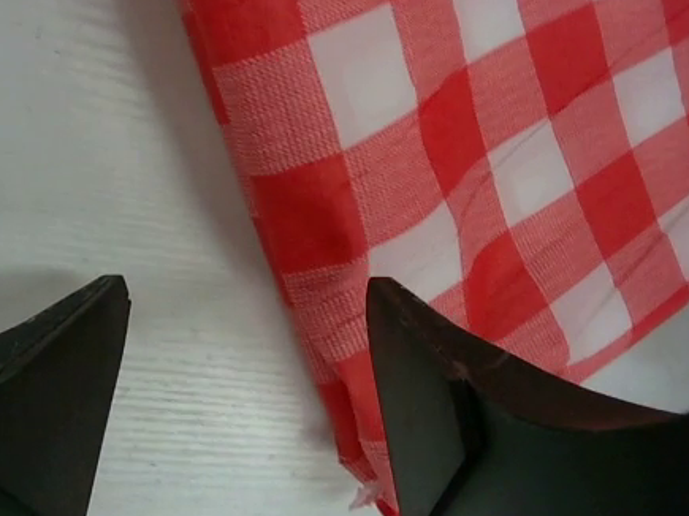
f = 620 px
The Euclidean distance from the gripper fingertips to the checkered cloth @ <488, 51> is 0.114 metres.
